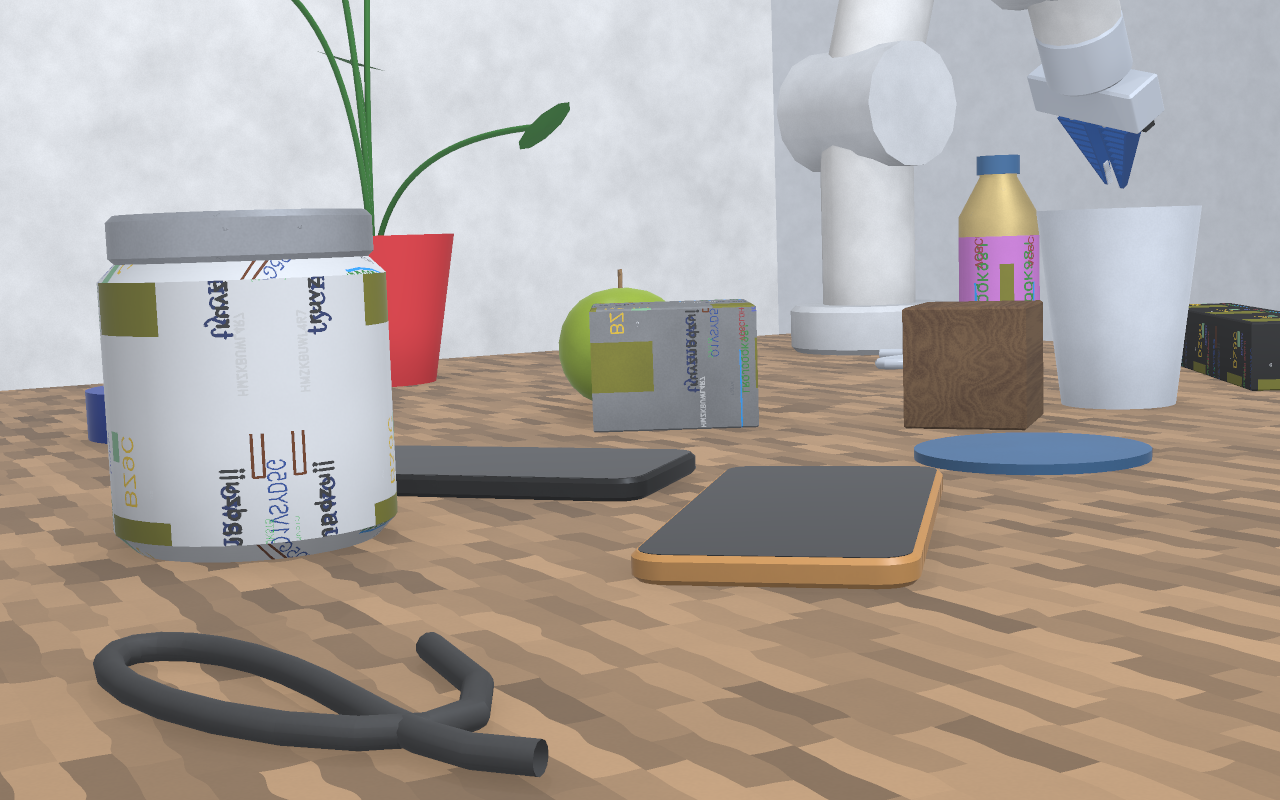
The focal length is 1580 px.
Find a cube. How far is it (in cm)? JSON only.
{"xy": [973, 365], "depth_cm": 70.7}
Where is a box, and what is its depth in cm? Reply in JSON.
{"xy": [1234, 344], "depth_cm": 85.6}
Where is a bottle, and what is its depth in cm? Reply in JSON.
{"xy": [998, 236], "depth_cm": 109.1}
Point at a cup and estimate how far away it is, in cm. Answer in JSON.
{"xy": [1119, 301], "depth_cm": 75.6}
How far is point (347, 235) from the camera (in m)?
0.477
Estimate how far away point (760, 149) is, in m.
1.531
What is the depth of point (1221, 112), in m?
4.573
